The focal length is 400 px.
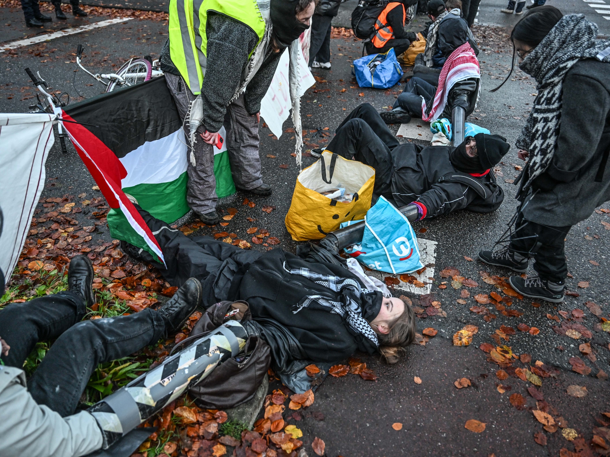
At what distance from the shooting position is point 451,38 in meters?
6.05

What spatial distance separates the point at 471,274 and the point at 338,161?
5.45 feet

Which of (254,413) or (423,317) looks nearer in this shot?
(254,413)

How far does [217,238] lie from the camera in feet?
12.8

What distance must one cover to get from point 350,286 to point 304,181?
1367 millimetres

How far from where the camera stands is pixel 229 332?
2522mm

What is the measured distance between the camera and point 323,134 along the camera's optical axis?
5933 millimetres

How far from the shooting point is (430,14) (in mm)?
6838

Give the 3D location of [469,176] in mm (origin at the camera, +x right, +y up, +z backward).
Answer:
(1770, 563, -4300)

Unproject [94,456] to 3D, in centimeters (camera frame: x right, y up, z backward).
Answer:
(-108, -117, -205)

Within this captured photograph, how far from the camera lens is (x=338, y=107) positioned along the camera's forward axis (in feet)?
22.1

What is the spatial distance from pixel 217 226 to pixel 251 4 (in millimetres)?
2051

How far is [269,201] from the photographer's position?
14.6 feet

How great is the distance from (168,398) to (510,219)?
3932 mm

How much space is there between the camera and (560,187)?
115 inches

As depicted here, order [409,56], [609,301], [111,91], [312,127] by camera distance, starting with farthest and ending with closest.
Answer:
[409,56]
[312,127]
[609,301]
[111,91]

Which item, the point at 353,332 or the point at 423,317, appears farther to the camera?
the point at 423,317

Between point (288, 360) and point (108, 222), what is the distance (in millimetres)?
1910

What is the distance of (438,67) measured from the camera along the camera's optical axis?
7158mm

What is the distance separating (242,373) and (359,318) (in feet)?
2.83

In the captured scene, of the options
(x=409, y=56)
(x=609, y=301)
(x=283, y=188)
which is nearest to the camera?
(x=609, y=301)

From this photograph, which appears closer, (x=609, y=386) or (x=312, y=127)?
(x=609, y=386)

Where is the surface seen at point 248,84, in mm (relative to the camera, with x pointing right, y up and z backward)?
(-521, 1325, -3668)
